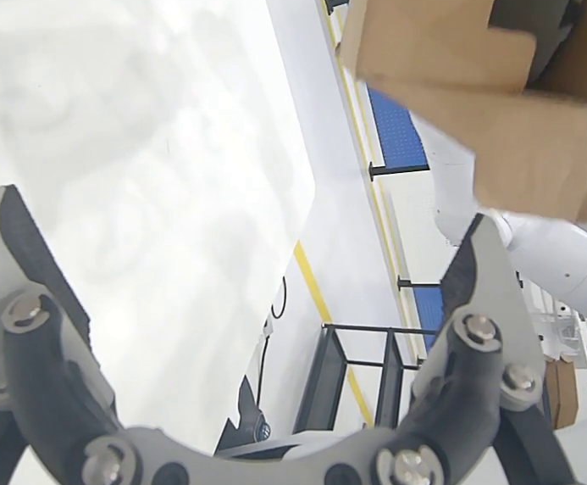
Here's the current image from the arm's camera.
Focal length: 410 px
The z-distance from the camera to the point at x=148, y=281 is thirty-six centimetres.
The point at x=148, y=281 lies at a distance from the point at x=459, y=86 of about thirty-one centimetres.
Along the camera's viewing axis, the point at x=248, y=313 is fifty-four centimetres out.
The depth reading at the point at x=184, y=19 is forty centimetres.
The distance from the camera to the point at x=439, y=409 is seven centimetres.
